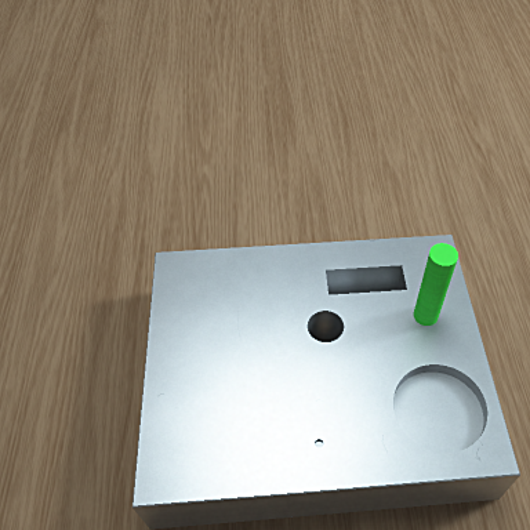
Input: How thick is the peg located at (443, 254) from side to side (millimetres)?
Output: 12
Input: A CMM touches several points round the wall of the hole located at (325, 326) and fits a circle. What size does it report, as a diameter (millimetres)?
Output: 18
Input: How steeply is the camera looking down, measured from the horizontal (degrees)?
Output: 53
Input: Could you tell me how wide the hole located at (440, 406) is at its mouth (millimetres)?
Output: 42
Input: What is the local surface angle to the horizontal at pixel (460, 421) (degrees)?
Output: 0
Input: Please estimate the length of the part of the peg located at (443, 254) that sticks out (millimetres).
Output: 49
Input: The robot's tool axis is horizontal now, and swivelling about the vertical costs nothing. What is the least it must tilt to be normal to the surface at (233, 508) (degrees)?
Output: 0
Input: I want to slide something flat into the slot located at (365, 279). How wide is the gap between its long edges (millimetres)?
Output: 16
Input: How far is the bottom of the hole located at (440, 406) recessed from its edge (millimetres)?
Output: 8
